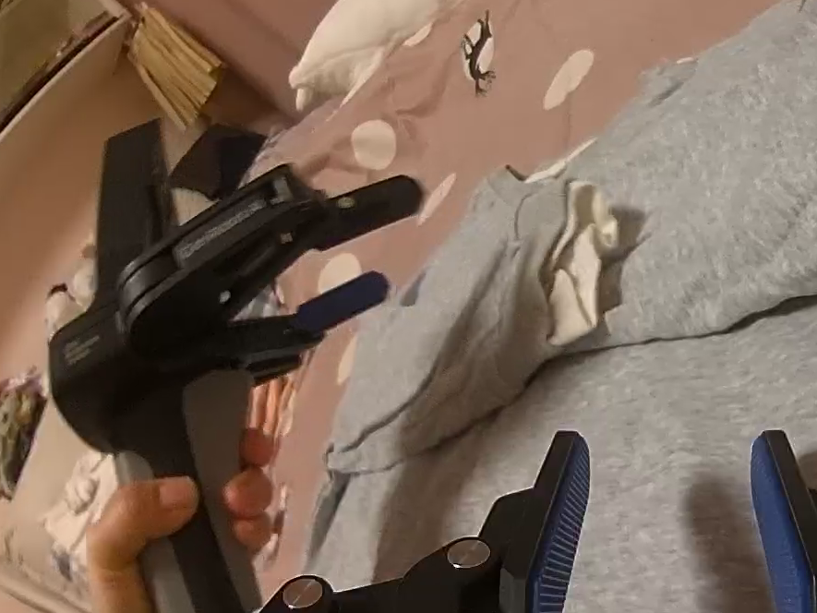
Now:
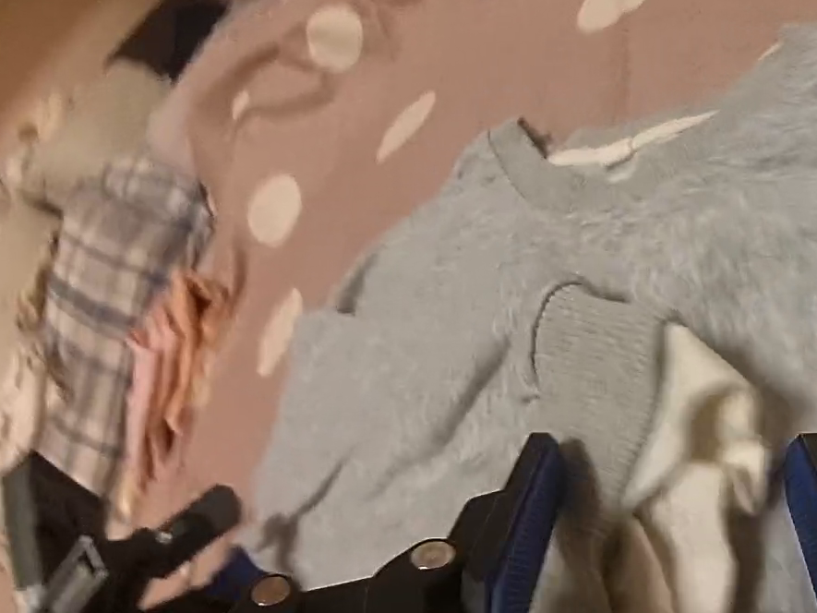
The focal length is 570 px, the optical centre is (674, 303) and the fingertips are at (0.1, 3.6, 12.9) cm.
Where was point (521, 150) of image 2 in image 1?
[508, 182]
